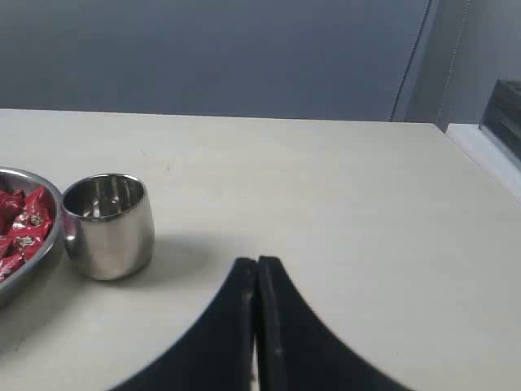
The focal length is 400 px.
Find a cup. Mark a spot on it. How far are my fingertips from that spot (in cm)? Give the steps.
Where the fingertips would meet: pixel (257, 284), depth ≈ 12.0 cm
Cup: pixel (107, 229), depth ≈ 31.8 cm
Ahead = object depth - fingertip depth = 31.8 - 12.0 = 19.8 cm
Right of the fingertips ≈ -11.9 cm
Down from the fingertips ≈ 0.9 cm
Distance = √(ahead² + right² + down²) = √(19.8² + (-11.9)² + 0.9²) = 23.1 cm
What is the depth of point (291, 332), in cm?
7.7
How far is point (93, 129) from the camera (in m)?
0.604
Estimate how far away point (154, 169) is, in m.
0.516
